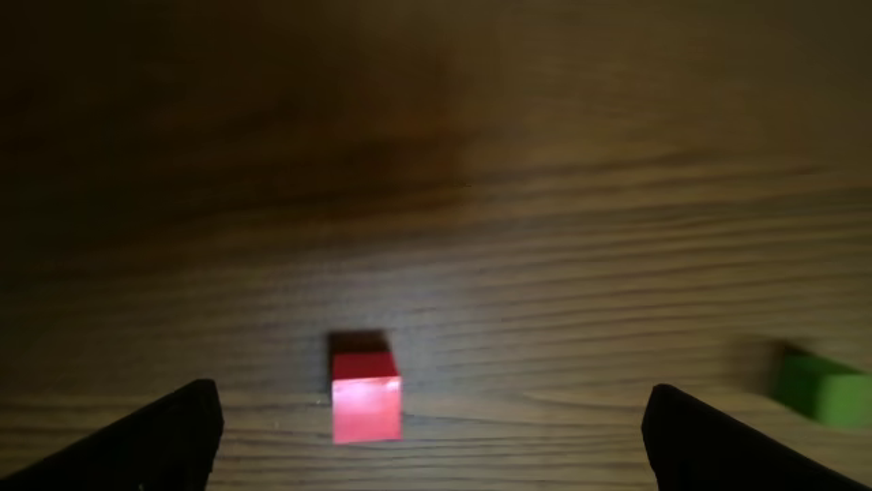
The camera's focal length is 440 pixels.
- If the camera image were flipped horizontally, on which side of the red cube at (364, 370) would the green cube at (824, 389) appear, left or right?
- left
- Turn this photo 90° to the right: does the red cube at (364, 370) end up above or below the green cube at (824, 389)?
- above
